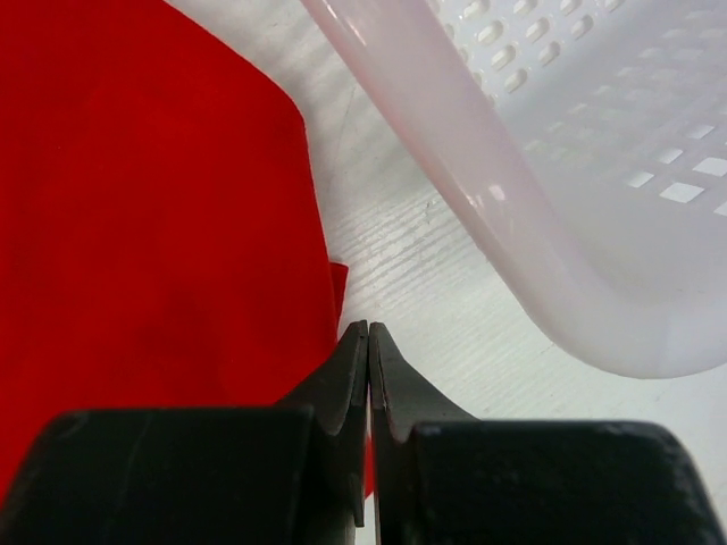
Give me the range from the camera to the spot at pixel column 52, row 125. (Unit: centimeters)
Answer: around 14.3 centimeters
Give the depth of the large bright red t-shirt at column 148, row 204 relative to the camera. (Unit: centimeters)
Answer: around 15.3 centimeters
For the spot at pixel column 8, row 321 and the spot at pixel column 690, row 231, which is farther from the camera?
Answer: the spot at pixel column 8, row 321
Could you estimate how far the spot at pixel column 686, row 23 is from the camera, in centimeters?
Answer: around 15.5 centimeters
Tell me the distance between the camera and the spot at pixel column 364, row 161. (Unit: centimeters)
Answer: around 16.6 centimeters
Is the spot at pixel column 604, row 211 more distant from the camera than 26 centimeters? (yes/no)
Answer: no
